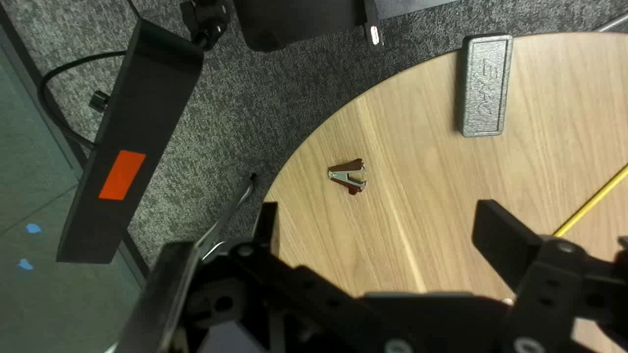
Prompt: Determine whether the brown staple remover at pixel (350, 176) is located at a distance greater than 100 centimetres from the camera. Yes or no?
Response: no

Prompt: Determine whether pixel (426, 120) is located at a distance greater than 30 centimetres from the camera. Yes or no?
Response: yes

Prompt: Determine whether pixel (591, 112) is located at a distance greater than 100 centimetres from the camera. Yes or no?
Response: no

